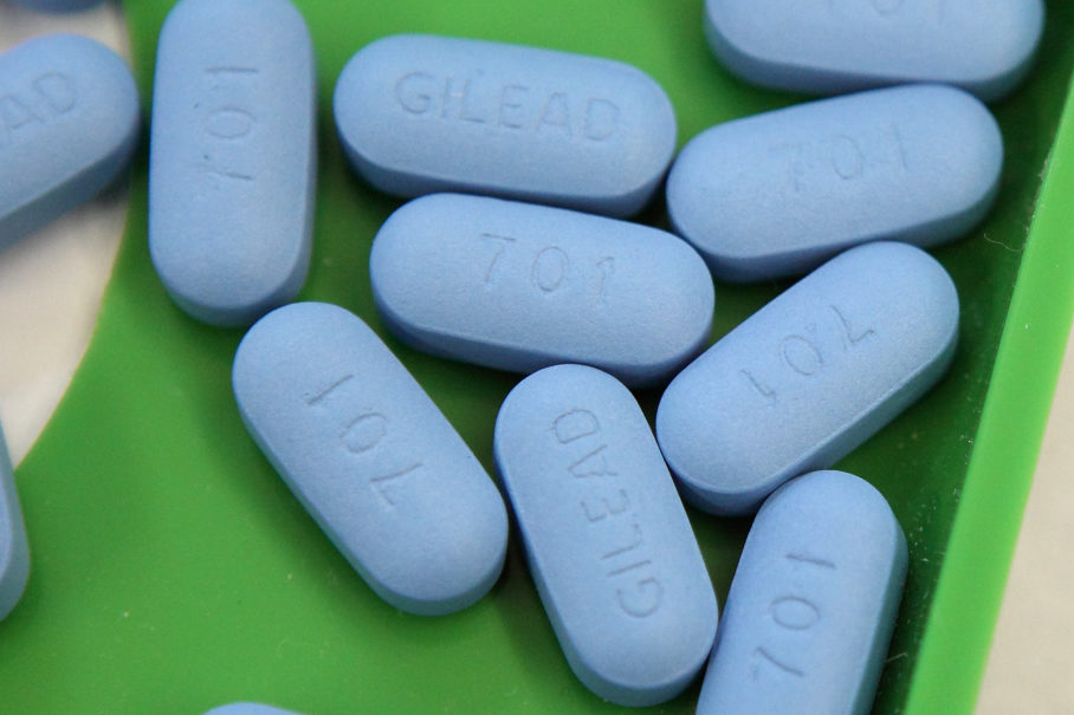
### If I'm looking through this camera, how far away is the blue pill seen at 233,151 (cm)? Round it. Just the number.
11

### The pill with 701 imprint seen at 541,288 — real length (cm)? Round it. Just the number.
2

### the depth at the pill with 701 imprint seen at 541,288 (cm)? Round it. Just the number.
11

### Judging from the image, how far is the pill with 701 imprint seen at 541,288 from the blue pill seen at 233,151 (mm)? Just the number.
18

